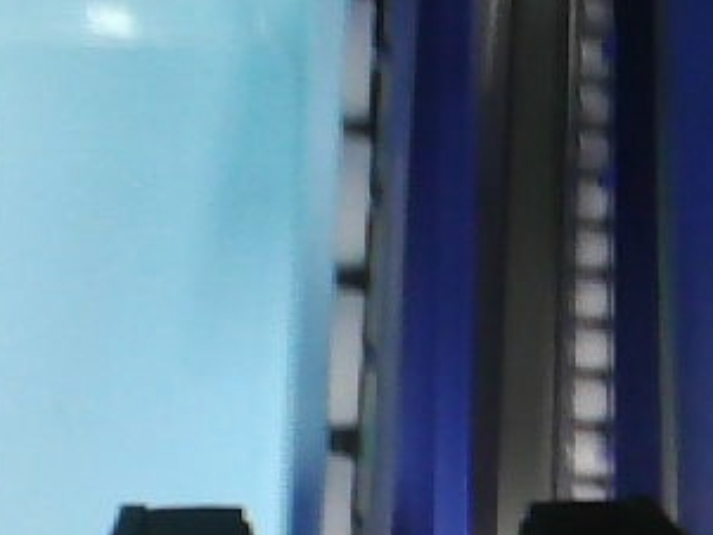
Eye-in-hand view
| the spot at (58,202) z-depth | 23cm. |
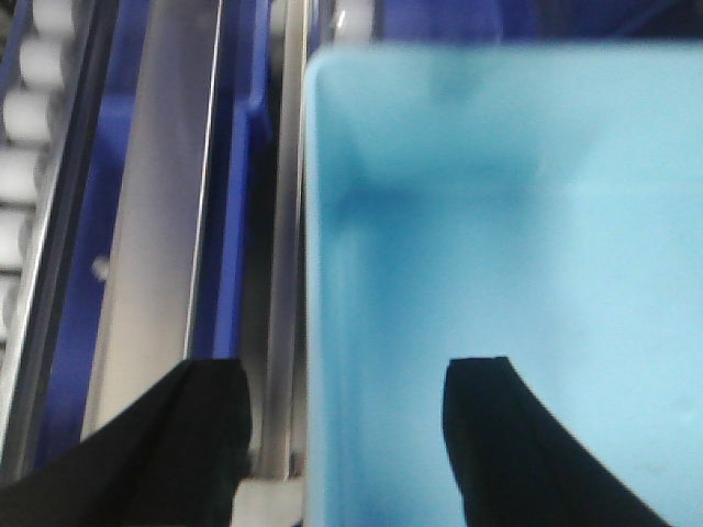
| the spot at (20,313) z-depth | 24cm. |
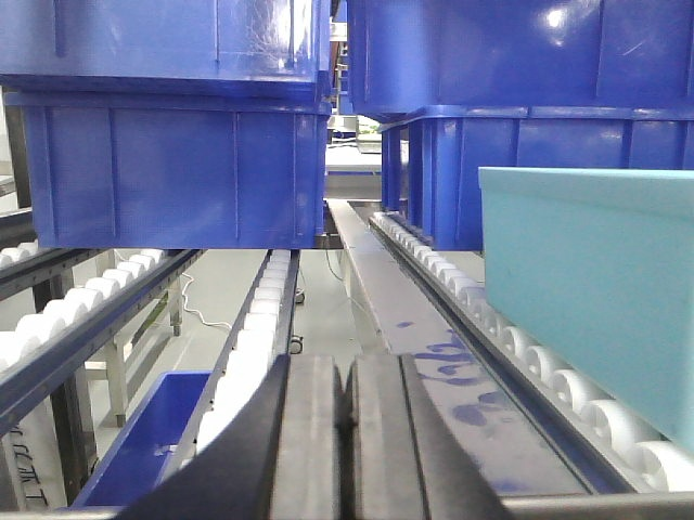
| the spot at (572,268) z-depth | 30cm. |
